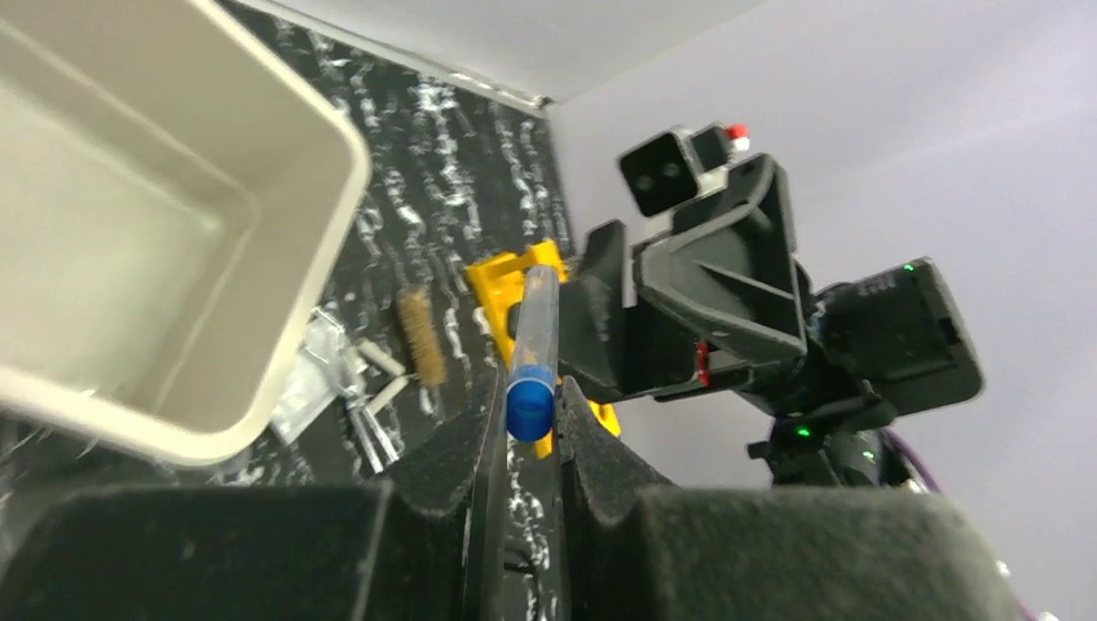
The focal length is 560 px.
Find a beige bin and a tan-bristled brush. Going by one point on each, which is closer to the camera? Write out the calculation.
Beige bin: at (184, 168), depth ≈ 36.8 cm
Tan-bristled brush: at (413, 298), depth ≈ 51.6 cm
Compare the depths: 36.8 < 51.6
Closer to the camera: beige bin
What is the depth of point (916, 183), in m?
0.626
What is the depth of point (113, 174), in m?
0.355
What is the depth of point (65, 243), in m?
0.328
